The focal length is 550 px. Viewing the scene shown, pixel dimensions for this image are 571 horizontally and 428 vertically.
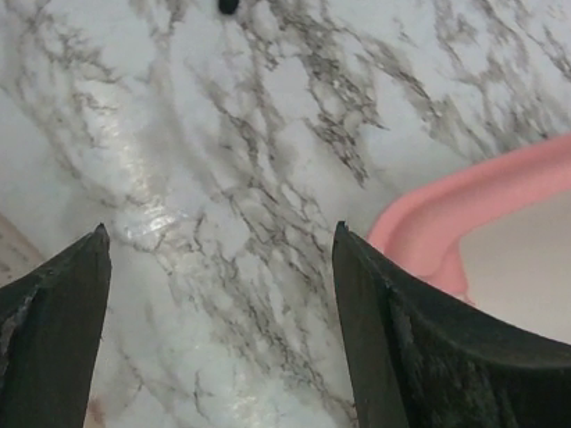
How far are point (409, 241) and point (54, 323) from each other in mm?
262

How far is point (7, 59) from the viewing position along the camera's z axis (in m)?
0.401

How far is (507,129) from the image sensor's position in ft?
1.633

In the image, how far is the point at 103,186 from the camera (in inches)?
15.69

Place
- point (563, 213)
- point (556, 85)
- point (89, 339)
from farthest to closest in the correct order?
1. point (556, 85)
2. point (563, 213)
3. point (89, 339)

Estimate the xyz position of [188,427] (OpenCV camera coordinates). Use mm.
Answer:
(-67, 145, 377)

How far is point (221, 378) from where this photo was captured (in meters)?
0.389

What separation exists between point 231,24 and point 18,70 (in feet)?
0.582

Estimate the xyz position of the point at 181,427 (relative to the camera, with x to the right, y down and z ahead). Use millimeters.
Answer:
(-71, 144, 376)

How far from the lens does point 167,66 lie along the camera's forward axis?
43.2cm

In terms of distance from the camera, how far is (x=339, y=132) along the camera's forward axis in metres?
0.456

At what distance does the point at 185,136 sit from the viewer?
1.386 ft

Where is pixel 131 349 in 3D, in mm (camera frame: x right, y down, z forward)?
(-107, 94, 379)

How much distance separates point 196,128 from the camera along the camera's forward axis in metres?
0.427

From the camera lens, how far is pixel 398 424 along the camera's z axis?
0.310ft

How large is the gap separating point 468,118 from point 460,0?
123mm

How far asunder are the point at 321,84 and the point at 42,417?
0.400 m

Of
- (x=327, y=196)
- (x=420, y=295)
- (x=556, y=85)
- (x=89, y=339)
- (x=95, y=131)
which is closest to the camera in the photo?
(x=420, y=295)

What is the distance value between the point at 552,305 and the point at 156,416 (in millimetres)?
322

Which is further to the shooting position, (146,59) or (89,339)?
(146,59)

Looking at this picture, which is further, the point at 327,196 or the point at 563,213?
the point at 563,213

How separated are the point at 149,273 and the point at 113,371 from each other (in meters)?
0.071

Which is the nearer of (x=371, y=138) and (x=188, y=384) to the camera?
(x=188, y=384)
